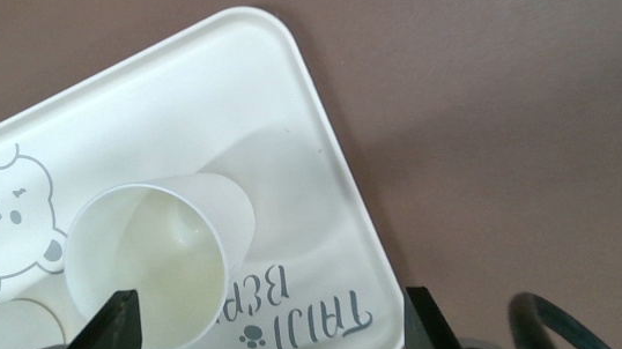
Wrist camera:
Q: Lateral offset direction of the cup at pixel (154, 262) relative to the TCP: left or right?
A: left
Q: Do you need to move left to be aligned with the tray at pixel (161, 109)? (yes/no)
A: yes
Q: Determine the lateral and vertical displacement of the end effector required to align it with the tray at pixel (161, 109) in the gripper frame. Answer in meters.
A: left: 0.073 m, up: 0.061 m
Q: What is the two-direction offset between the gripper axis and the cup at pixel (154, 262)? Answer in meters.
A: left: 0.069 m, down: 0.021 m
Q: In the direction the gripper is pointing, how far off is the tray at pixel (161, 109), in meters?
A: around 0.117 m
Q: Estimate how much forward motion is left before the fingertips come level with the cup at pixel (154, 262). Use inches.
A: around 3.1 in
